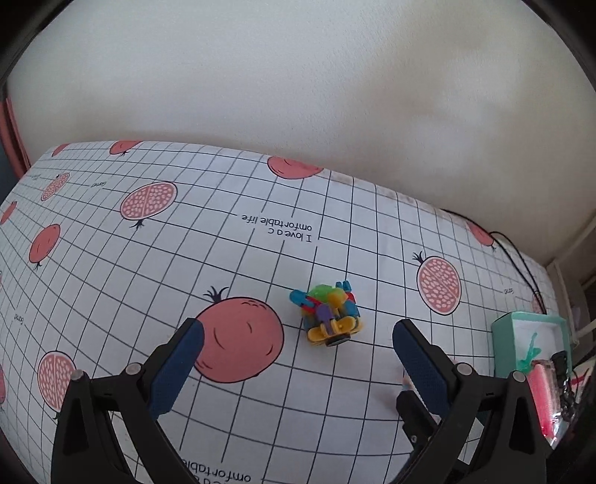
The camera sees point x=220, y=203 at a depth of 21.7 centimetres.
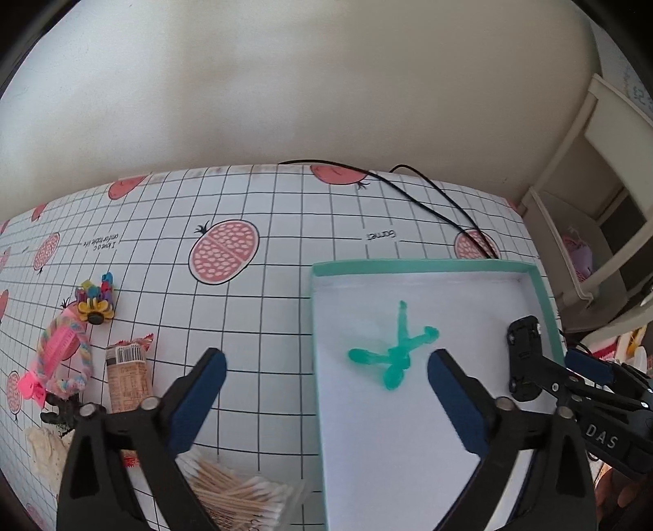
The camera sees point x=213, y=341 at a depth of 16.6 centimetres.
